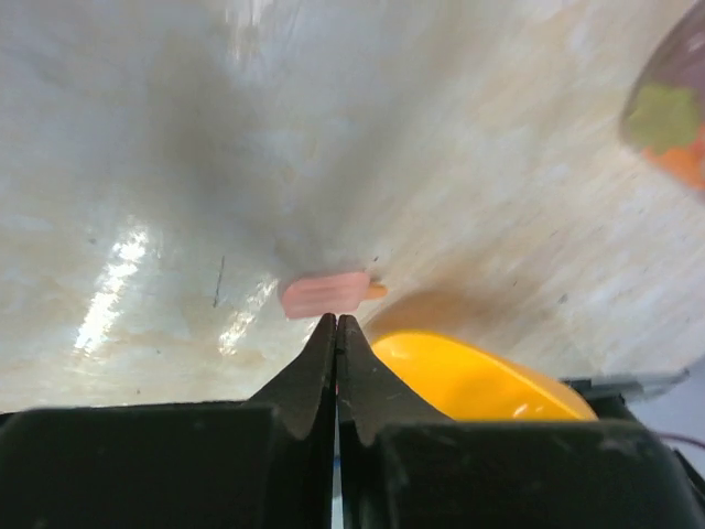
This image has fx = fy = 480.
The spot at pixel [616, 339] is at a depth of 14in.
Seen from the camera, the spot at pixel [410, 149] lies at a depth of 5in.
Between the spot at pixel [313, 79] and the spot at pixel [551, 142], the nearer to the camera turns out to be the spot at pixel [313, 79].
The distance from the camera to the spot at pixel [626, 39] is 5in.
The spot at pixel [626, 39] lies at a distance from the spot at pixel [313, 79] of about 3in.
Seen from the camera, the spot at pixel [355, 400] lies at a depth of 3in.
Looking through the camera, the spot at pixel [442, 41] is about 4in away.
